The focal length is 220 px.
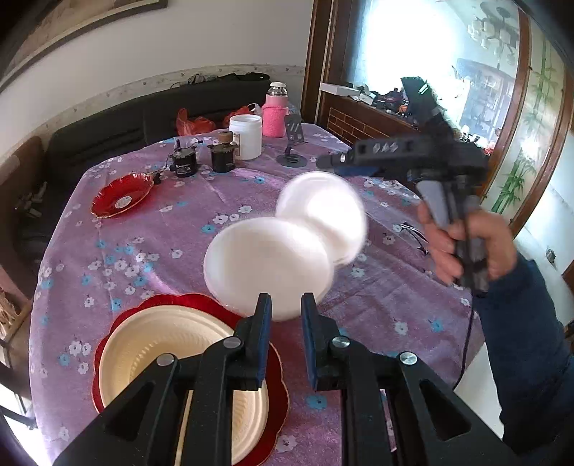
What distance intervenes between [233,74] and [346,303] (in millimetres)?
1779

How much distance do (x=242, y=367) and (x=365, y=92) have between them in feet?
4.72

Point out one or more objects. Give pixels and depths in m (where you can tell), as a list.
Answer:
- small red plate [120,195]: 0.405 m
- purple floral tablecloth [143,233]: 0.336 m
- cream plate [134,340]: 0.148 m
- white tub [246,136]: 0.498 m
- phone stand [292,151]
- pink flask [274,114]: 0.603 m

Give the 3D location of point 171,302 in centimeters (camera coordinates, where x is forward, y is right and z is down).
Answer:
(21.3, -12.6, 6.7)

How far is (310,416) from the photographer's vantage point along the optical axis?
0.581 feet

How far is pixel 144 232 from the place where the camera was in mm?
339

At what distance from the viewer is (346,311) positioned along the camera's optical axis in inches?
10.89

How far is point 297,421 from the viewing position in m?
0.17

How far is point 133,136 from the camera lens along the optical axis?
1.08 m

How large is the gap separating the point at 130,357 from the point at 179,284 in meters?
0.14

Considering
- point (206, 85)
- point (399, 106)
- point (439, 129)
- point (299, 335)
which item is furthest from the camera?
point (206, 85)

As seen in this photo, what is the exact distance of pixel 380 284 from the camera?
312 millimetres

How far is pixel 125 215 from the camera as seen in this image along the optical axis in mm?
361

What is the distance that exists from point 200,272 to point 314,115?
68.91 inches

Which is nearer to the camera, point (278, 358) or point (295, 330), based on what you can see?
point (278, 358)

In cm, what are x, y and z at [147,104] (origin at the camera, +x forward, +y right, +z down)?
(104.1, -93.2, -92.0)

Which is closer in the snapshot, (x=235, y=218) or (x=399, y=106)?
(x=235, y=218)

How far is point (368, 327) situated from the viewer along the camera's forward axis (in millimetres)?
261
